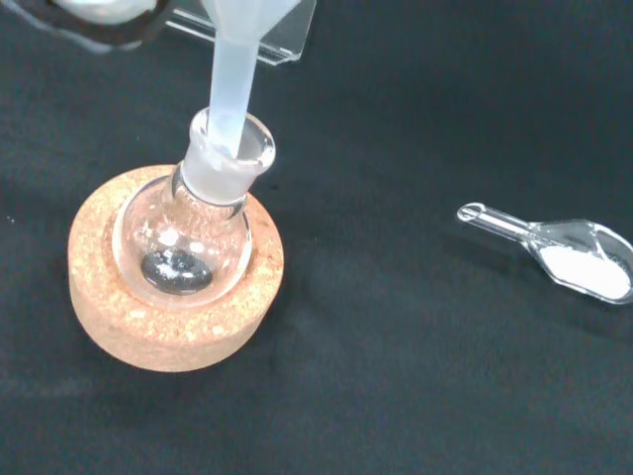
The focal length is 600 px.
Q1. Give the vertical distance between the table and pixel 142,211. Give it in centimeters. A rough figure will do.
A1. 4

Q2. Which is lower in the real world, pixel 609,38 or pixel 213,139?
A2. pixel 609,38

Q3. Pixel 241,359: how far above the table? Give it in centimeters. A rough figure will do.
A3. 0

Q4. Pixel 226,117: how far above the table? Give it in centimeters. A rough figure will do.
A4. 10

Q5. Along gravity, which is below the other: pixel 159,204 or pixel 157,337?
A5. pixel 157,337

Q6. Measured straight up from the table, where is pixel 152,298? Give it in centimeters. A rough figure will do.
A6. 3

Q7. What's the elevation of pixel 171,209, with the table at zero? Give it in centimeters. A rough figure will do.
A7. 6

